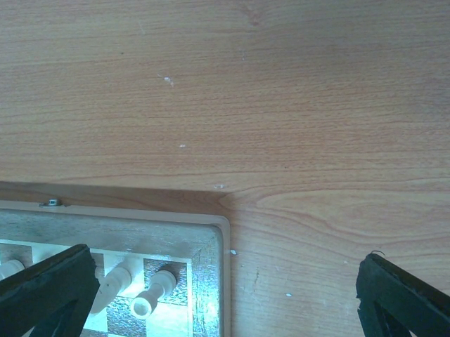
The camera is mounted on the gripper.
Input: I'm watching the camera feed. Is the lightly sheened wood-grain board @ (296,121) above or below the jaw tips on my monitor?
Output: Above.
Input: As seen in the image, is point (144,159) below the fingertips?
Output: No.
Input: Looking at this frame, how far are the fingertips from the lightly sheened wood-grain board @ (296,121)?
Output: About 112 mm.
